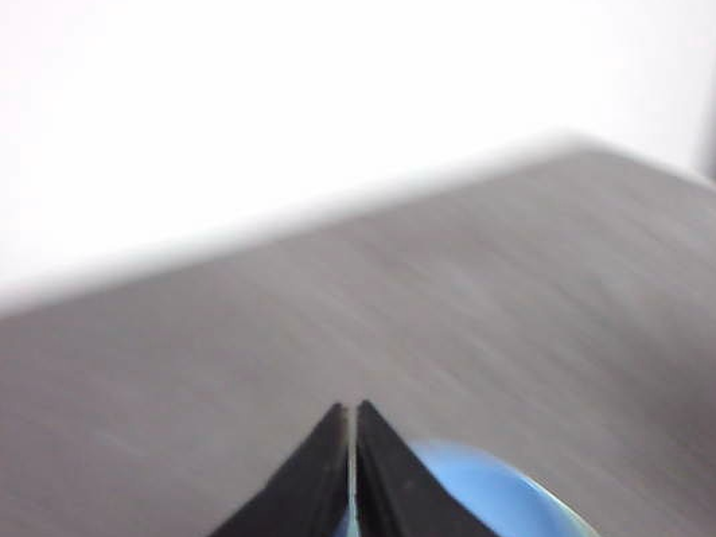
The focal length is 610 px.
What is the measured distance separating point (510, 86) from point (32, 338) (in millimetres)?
754

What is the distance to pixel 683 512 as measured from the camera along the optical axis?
0.48 meters

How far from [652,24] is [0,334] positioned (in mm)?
1064

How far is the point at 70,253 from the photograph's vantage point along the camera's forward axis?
69.1cm

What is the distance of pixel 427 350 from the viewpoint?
639mm

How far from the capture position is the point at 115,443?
51.4cm

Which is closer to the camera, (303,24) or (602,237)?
(303,24)

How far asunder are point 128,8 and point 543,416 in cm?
56.4

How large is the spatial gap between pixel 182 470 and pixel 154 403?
0.09m

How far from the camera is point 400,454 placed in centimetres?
9.7

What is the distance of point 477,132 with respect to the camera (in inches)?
38.52

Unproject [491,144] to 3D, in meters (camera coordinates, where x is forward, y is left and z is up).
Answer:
(1.008, -0.220, 0.203)

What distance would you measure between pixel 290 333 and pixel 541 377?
0.26 m

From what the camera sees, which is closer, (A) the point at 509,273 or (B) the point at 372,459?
(B) the point at 372,459

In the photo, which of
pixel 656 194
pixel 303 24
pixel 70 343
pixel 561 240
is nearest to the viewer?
pixel 70 343

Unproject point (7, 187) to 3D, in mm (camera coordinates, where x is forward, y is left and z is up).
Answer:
(623, 356, 82)

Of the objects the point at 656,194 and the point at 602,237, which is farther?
the point at 656,194

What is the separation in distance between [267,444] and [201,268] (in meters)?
0.30

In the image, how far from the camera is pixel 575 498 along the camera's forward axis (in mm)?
482

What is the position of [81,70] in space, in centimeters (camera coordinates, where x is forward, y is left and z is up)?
(61.5, 27.7, 19.8)

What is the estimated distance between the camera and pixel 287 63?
74.3 cm

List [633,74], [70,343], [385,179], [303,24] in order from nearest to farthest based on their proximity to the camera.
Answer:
[70,343] → [303,24] → [385,179] → [633,74]

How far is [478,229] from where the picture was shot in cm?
87.0
